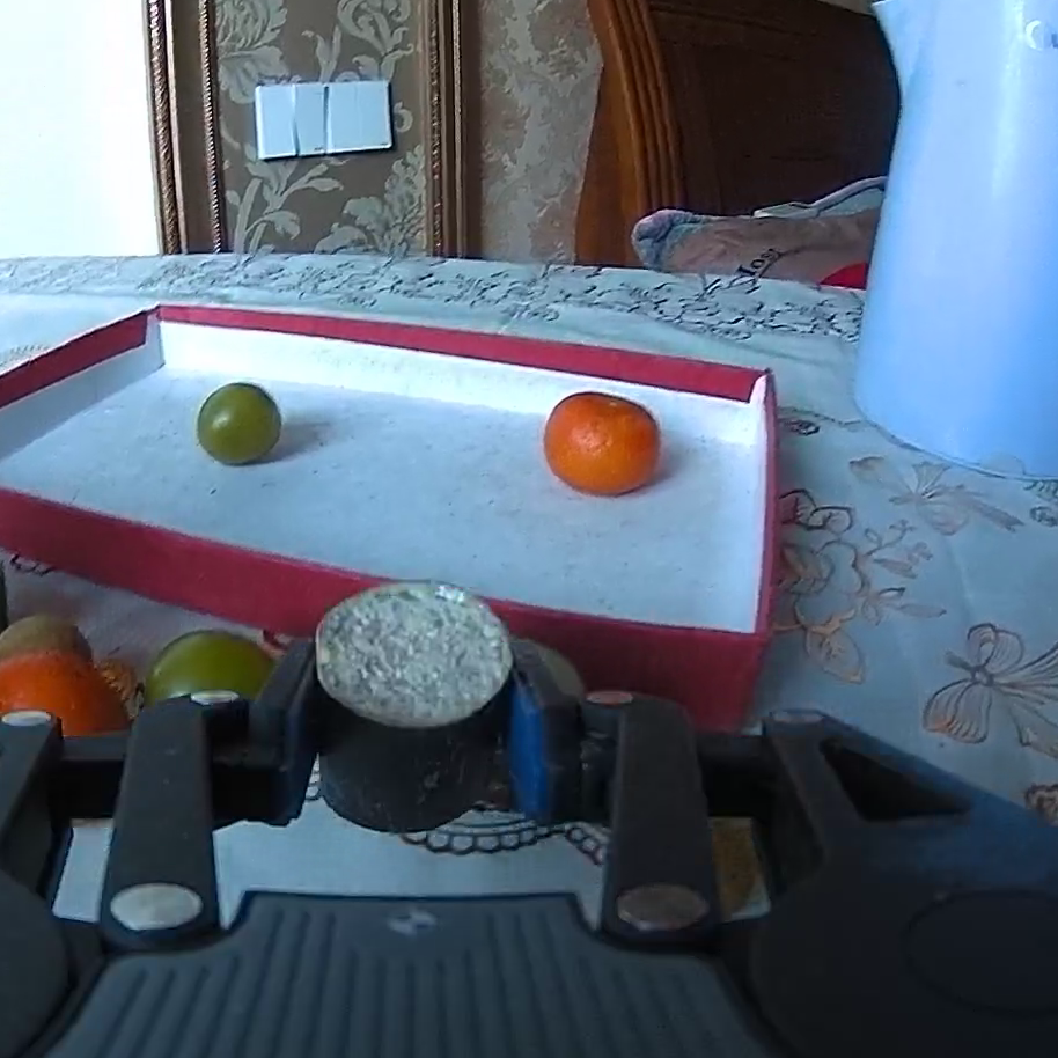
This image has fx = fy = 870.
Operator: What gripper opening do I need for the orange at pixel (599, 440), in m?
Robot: 0.043 m
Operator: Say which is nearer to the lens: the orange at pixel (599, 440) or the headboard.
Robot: the orange
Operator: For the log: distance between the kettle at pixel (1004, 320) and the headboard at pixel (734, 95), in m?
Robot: 1.073 m
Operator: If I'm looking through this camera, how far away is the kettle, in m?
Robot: 0.311 m
